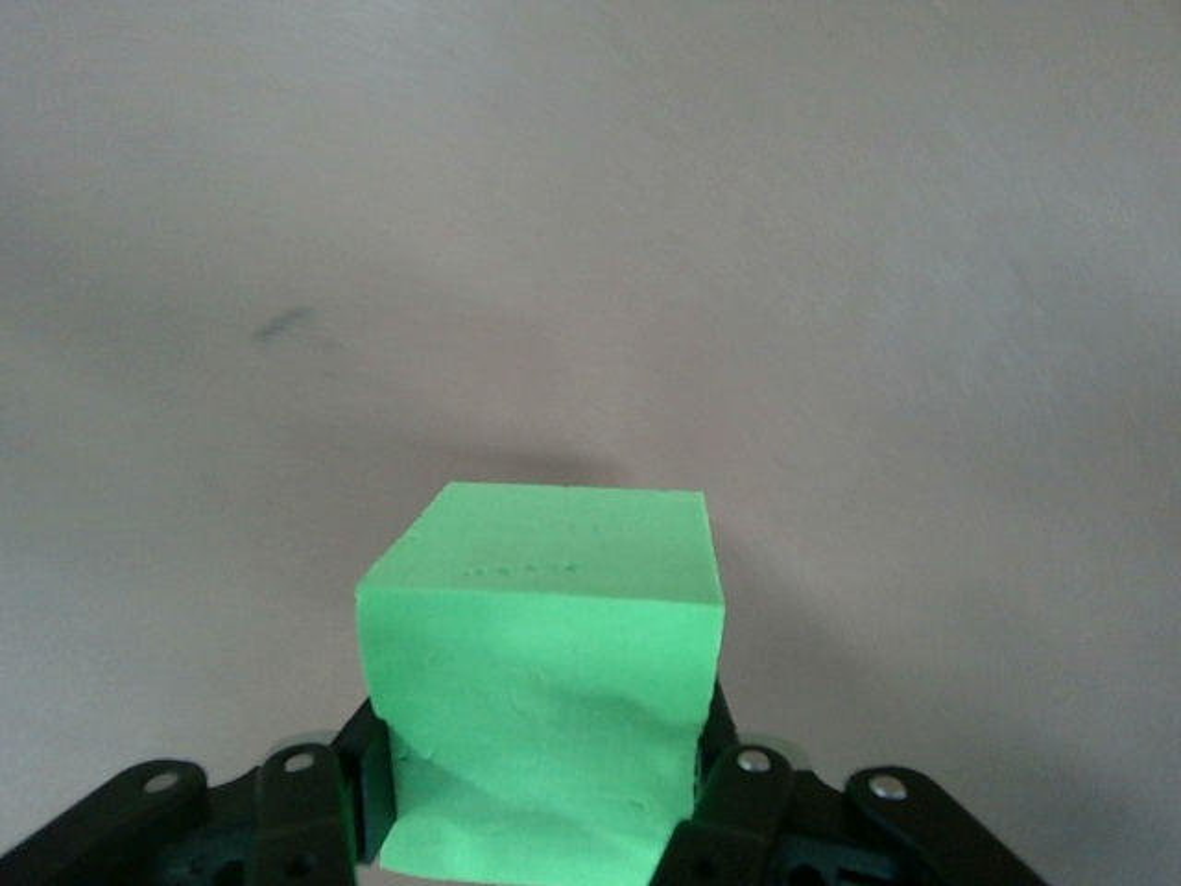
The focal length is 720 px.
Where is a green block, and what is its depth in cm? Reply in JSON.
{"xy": [539, 622], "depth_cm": 12.1}
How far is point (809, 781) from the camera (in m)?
0.117
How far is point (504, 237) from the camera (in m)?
0.205
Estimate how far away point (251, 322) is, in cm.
21.5
